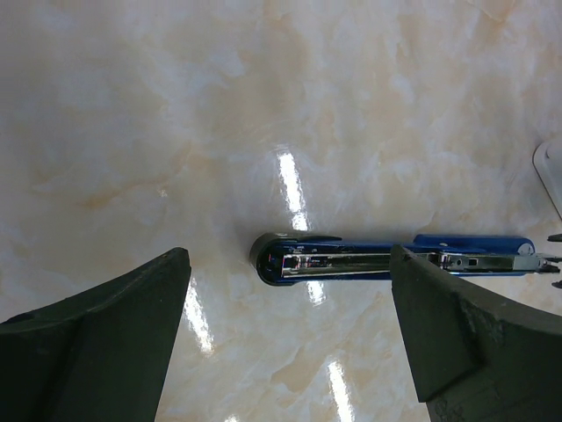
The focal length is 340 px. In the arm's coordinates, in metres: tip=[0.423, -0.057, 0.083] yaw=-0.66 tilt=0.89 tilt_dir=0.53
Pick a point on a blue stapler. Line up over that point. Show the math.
Blue stapler: pixel (285, 259)
Spot straight below the gripper: (244, 237)
Gap right in the image ≈ 0.015 m
Gap up in the image ≈ -0.010 m
Image right, in the arm's axes = (cos(yaw), sin(yaw)) = (cos(-0.66), sin(-0.66)) = (0.790, -0.613)
Image up, in the arm's axes = (-sin(yaw), cos(yaw)) = (0.613, 0.790)
Move = gap right · image right + gap up · image up = 0.015 · (0.790, -0.613) + (-0.010) · (0.613, 0.790) = (0.006, -0.017) m
Goal = tip + move = (0.423, -0.057) + (0.006, -0.017) = (0.429, -0.074) m
Length of the move = √(0.006² + (-0.017)²) = 0.018 m
Lined up to begin with (within 0.02 m)? 0.018 < 0.02, so yes
